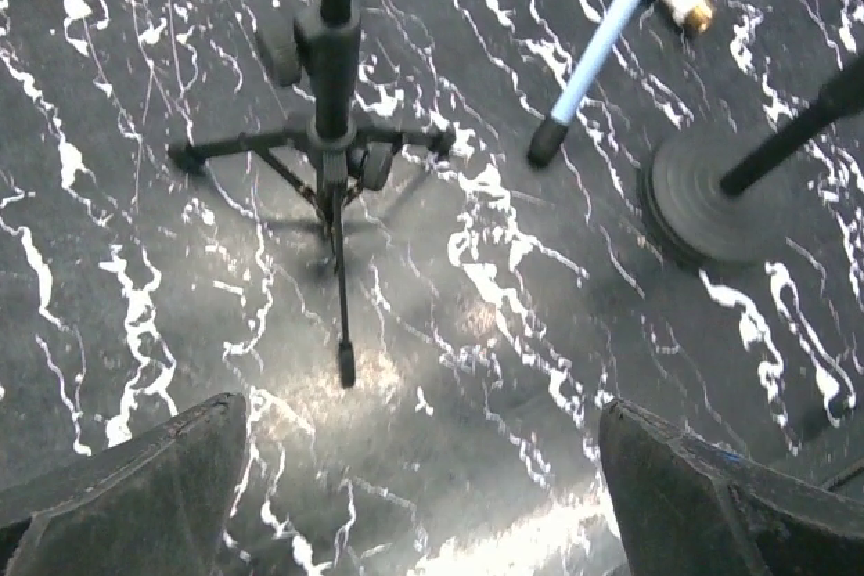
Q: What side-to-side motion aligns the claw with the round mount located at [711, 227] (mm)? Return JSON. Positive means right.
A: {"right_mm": 185}
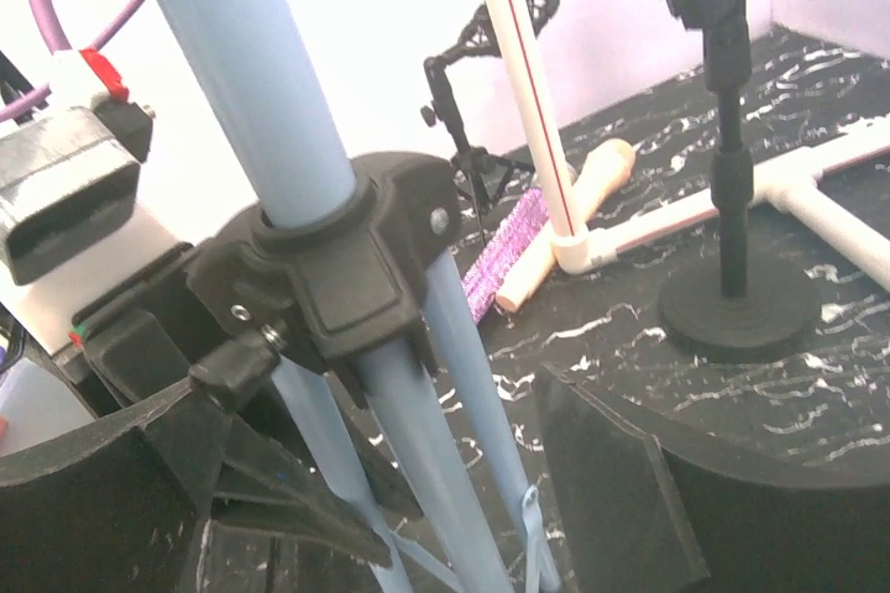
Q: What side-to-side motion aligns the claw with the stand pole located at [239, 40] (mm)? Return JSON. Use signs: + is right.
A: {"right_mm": -23}
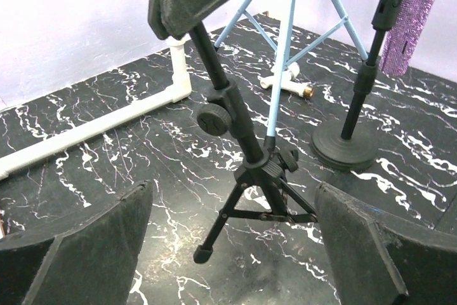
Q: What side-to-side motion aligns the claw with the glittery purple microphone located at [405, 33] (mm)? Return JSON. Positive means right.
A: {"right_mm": 210}
